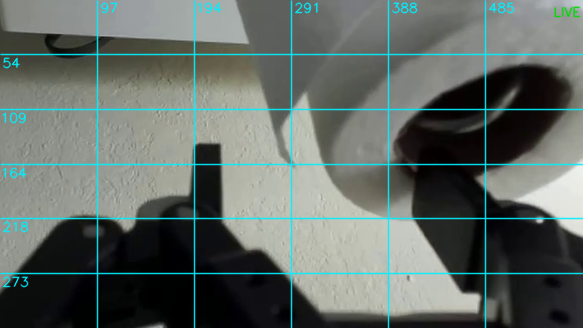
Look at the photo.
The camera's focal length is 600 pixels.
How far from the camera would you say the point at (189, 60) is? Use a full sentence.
The z-distance from the camera to the point at (189, 60) is 665 mm.

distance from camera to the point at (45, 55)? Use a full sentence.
In this image, the depth of the point at (45, 55) is roughly 622 mm.

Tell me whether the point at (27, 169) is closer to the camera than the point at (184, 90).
yep

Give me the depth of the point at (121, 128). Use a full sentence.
Looking through the camera, the point at (121, 128) is about 596 mm away.

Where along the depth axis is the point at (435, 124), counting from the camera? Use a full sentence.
Seen from the camera, the point at (435, 124) lies at a depth of 167 mm.

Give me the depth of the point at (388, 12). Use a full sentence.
The depth of the point at (388, 12) is 129 mm.

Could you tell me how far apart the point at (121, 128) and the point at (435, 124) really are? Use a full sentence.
The point at (121, 128) and the point at (435, 124) sit about 478 mm from each other.

